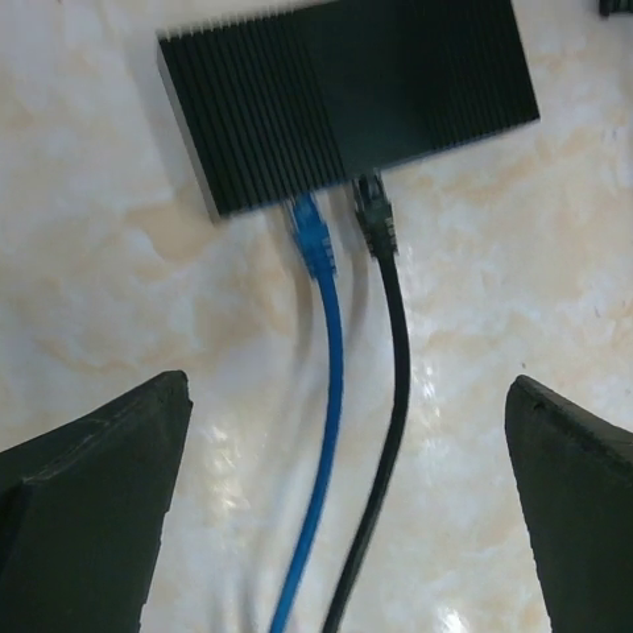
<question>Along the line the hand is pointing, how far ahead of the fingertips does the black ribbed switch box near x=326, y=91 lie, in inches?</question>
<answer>4.6 in.</answer>
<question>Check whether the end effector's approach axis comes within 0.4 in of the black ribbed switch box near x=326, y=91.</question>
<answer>Nope.</answer>
